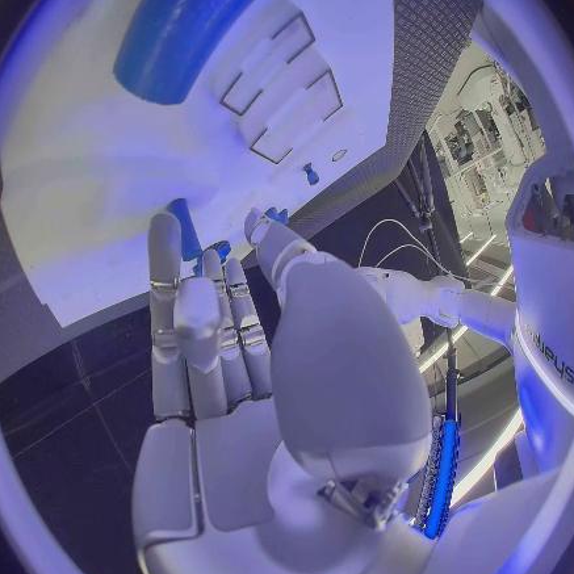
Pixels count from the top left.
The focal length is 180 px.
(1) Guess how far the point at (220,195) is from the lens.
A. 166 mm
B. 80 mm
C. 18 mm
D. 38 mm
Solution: A. 166 mm
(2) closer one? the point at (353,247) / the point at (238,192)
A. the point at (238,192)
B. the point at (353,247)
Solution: A. the point at (238,192)
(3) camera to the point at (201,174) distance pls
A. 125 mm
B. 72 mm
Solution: A. 125 mm
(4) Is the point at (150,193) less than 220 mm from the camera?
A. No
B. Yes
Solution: B. Yes
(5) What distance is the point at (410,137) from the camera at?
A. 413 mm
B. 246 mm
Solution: B. 246 mm
